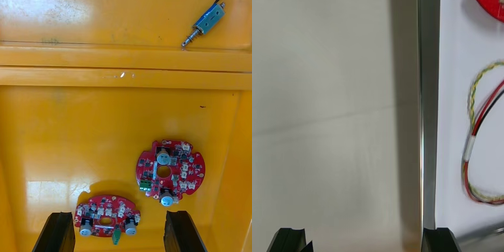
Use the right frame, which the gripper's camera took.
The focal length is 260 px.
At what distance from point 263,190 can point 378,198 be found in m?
0.091

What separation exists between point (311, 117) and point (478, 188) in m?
0.166

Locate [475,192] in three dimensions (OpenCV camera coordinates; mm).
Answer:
(89, 60, 245)

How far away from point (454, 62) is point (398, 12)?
2.13 inches

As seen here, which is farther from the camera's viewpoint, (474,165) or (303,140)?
(474,165)

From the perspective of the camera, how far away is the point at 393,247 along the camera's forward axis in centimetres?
25.8

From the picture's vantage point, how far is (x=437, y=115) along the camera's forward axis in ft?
0.615

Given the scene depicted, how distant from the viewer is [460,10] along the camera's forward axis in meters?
0.162

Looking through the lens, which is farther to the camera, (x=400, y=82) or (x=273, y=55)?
(x=400, y=82)

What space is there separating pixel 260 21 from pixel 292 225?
0.158 metres

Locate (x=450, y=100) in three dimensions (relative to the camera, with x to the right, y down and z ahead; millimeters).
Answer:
(53, -19, 192)

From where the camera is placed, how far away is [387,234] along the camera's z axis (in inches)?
9.72

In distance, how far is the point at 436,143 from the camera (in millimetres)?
204

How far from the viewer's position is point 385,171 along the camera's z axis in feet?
0.687

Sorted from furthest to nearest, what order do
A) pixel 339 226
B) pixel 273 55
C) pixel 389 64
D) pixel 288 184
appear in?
pixel 339 226 > pixel 288 184 > pixel 389 64 > pixel 273 55

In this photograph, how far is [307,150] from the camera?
18.1 centimetres

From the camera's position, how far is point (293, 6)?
0.135 meters

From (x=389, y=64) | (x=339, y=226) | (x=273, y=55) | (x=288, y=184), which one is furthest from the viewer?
(x=339, y=226)

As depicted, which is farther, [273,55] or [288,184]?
[288,184]

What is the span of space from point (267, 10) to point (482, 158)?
7.77 inches

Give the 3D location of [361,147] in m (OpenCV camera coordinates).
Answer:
(-0.012, 0.016, 0.192)

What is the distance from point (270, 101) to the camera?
15.7 centimetres

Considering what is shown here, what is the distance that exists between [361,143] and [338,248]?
4.39 inches
